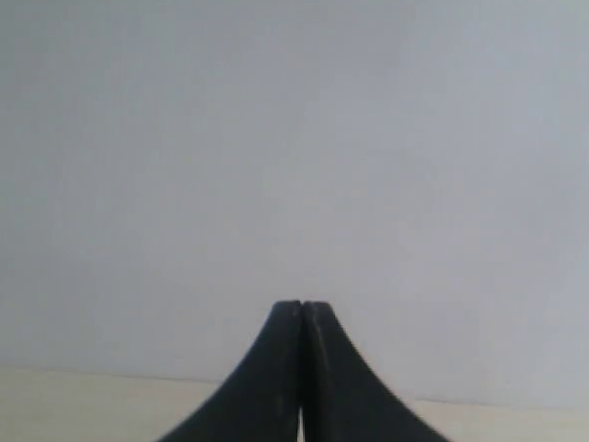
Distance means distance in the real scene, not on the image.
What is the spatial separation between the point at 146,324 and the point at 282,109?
1.101ft

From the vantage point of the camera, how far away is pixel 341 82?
57.8 centimetres

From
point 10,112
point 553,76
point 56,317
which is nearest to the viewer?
point 10,112

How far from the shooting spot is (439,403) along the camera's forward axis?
751 mm

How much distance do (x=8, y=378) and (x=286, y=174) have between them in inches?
17.15

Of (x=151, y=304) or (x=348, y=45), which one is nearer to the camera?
(x=348, y=45)

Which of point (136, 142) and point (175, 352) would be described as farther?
point (175, 352)

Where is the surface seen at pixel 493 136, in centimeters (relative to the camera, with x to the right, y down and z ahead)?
(25.1, -10.7, 61.9)

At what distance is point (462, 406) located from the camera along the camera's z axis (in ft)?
2.466

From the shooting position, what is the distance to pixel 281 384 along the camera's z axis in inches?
3.21

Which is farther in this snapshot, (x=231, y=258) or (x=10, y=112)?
(x=231, y=258)

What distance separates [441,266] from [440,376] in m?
0.183

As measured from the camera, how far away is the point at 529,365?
755 millimetres

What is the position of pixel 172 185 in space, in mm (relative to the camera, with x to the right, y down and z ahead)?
(-149, -43, 602)

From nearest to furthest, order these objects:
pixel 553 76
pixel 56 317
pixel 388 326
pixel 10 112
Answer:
pixel 10 112, pixel 553 76, pixel 56 317, pixel 388 326

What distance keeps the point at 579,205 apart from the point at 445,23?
0.312 metres

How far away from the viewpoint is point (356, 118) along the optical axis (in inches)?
23.45

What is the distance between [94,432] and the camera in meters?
0.574

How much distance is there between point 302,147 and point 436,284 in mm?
274

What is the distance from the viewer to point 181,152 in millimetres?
589

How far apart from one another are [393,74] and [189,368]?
1.557 ft

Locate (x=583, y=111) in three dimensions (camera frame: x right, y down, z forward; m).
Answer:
(0.365, -0.139, 0.620)

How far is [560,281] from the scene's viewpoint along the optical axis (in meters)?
0.706
